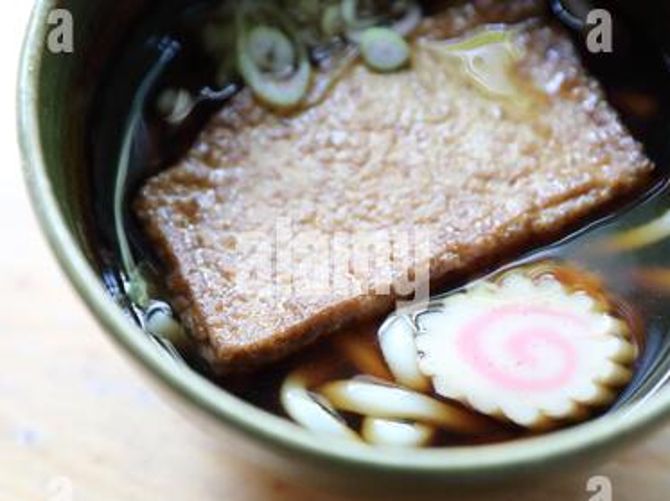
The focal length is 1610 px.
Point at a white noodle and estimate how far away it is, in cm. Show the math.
Position in the image: (311, 410)
Endpoints: (282, 385), (358, 439)
Size in pixels = √((358 - 282)² + (439 - 385)²) = 93 px
True size ≈ 1.6 cm
Distance = focal length × true size / size in pixels = 1610 × 1.6 / 93 = 27.7 cm
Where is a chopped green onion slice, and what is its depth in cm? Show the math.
Position in the image: (272, 49)
Endpoints: (254, 29), (290, 70)
Size in pixels = √((290 - 254)² + (70 - 29)²) = 55 px
True size ≈ 1.1 cm
Distance = focal length × true size / size in pixels = 1610 × 1.1 / 55 = 32.2 cm
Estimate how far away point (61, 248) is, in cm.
24.5
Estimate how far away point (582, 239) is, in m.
0.298
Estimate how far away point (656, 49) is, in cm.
31.5
